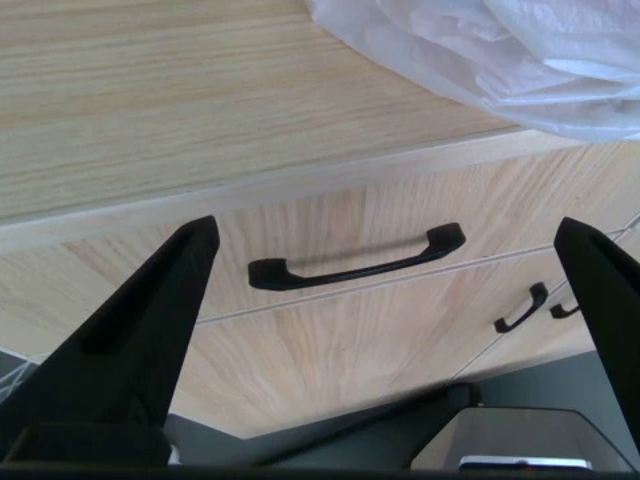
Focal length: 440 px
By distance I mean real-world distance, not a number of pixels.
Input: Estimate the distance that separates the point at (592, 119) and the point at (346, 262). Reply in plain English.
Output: A string stretched from the point at (592, 119) to the point at (346, 262) would measure 148mm.
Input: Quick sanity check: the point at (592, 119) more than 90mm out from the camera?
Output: Yes.
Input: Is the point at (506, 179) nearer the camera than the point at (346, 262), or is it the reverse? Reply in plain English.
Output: Measured from the camera, the closer of the point at (506, 179) and the point at (346, 262) is the point at (506, 179).
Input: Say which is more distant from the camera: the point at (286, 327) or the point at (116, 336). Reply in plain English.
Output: In this photo, of the point at (286, 327) and the point at (116, 336), the more distant one is the point at (286, 327).
